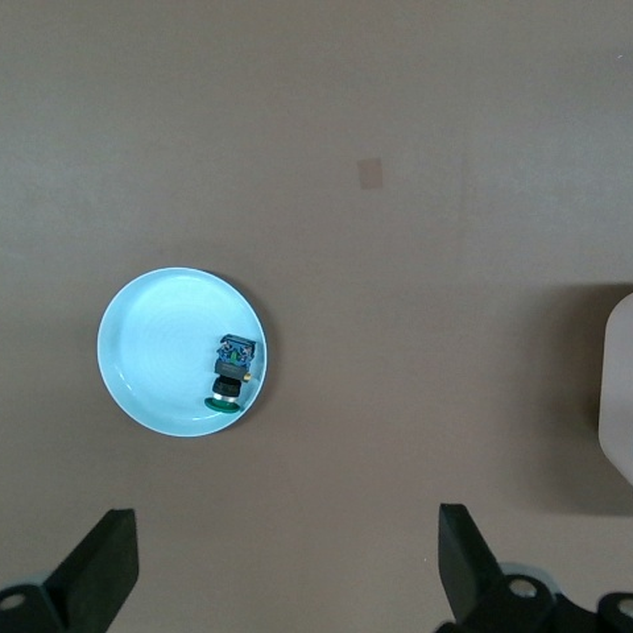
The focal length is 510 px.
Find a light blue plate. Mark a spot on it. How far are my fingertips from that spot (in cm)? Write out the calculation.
Where the fingertips would meet: at (291, 515), depth: about 16.4 cm
Light blue plate: at (165, 323), depth: about 55.7 cm
Ahead = object depth - fingertip depth = 55.7 - 16.4 = 39.3 cm
Right of the fingertips: about -16.2 cm
Down from the fingertips: about -6.1 cm
Distance = sqrt(ahead^2 + right^2 + down^2) = sqrt(39.3^2 + (-16.2)^2 + (-6.1)^2) = 42.9 cm
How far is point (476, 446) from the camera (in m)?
0.554
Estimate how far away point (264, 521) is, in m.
0.584
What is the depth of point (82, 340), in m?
0.567
